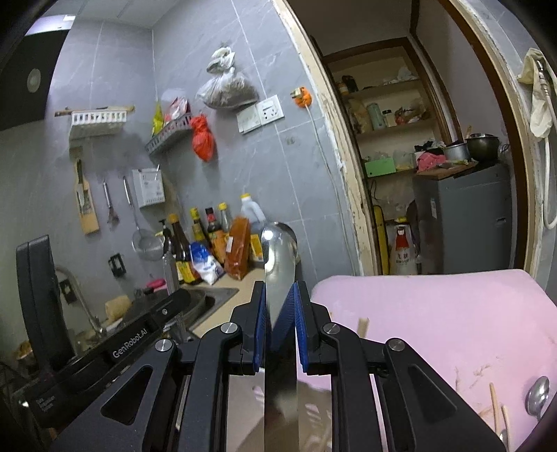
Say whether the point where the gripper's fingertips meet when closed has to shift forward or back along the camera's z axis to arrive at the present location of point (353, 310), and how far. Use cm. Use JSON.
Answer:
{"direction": "forward", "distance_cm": 20.4}

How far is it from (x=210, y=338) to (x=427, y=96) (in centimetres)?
210.2

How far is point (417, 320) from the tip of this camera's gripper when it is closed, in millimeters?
266

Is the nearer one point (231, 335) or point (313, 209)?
point (231, 335)

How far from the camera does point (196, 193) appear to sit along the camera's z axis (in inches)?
34.36

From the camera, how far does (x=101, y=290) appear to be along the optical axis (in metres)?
0.566

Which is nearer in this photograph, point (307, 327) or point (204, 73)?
point (307, 327)

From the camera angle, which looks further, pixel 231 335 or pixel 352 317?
pixel 352 317

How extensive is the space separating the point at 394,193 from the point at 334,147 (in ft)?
4.403

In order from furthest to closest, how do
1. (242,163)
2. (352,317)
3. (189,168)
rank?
(189,168) → (242,163) → (352,317)

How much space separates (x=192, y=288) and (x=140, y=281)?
25.1 centimetres

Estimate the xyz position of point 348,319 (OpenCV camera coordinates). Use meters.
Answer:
(0.119, 0.143, 0.317)

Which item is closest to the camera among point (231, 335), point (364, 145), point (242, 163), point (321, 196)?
point (231, 335)

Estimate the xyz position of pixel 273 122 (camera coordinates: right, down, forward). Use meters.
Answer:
(-0.008, -0.360, 0.637)

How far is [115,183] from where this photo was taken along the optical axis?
666mm

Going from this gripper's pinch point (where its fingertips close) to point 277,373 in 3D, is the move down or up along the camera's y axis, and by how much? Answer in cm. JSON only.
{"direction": "down", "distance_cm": 2.8}

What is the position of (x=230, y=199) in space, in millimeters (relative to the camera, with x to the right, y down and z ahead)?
(-175, -126, 804)

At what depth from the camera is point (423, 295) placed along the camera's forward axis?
0.298 meters

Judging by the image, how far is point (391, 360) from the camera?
5.3 centimetres

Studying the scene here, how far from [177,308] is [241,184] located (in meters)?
0.647

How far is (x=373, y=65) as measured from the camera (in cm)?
137.5

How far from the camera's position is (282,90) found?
1.932ft

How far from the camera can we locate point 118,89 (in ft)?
2.085

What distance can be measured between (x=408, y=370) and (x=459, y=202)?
104.0 cm

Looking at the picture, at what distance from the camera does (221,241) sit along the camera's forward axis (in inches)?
31.71

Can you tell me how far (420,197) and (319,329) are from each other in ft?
4.362

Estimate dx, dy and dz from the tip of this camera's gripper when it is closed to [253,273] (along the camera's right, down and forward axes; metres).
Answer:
(-0.076, 0.100, 0.569)
